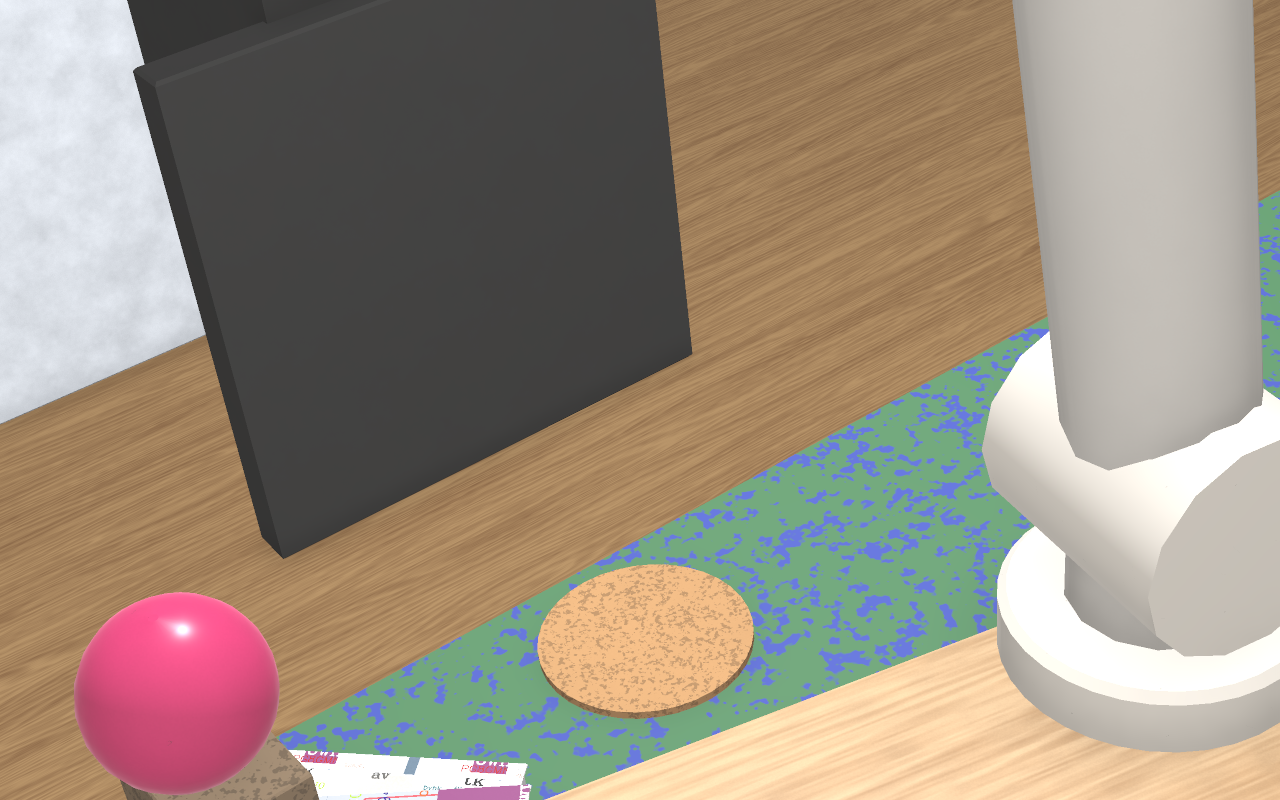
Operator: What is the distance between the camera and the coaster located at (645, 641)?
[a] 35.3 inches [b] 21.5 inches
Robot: a
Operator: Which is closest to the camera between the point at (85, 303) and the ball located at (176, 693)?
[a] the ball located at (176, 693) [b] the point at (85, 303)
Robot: a
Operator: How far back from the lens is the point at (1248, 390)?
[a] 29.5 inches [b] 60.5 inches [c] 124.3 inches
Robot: a
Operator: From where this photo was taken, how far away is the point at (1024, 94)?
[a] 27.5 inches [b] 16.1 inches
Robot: a
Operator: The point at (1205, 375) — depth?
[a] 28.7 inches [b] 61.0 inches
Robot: a
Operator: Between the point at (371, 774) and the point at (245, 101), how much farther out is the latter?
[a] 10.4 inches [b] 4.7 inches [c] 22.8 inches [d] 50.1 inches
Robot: d
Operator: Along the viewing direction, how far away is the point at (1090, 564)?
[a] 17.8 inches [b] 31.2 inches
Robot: b
